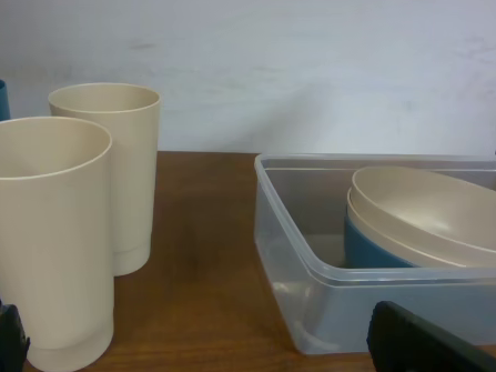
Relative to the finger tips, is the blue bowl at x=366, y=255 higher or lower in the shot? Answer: higher
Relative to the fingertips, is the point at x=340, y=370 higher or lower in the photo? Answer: lower
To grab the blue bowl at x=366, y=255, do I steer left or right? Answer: right
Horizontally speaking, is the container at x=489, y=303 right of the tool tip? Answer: yep
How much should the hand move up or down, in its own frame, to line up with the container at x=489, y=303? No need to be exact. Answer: 11 cm down
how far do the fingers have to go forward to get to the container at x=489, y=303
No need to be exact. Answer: 13 cm
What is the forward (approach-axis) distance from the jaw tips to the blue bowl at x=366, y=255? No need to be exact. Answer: 19 cm
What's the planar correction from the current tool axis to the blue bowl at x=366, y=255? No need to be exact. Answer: 15 cm right, then 12 cm down
